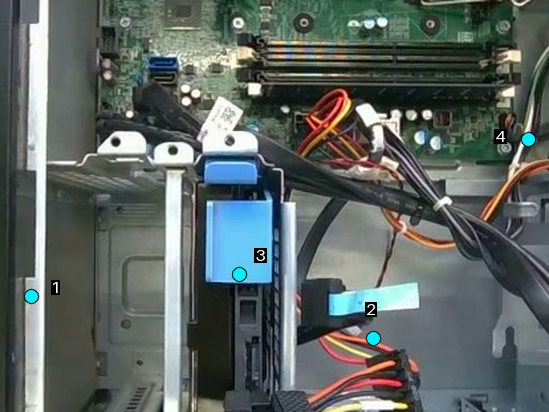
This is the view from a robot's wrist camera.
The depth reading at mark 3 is 165 mm.
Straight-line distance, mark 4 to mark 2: 147 mm.
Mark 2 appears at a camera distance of 327 mm.
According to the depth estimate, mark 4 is 314 mm from the camera.
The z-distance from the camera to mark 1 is 150 mm.
